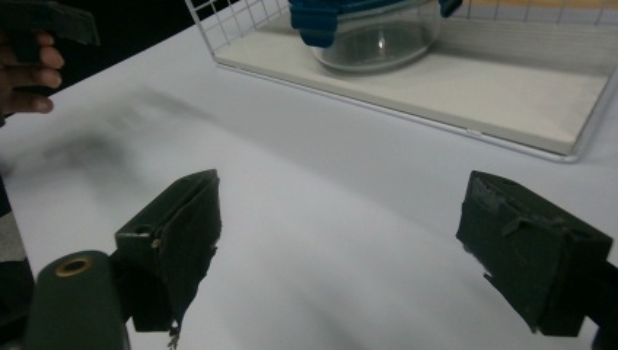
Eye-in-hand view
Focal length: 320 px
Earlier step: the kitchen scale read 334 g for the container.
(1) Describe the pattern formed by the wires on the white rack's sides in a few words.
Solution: A grid of thin wires
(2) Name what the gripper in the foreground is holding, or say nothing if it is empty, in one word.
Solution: Nothing
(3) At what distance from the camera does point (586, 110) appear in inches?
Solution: approx. 7.8 inches
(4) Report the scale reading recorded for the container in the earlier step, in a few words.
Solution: 334 g
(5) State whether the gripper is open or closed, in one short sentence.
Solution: The gripper is open.
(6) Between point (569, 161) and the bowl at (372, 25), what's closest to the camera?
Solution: point (569, 161)
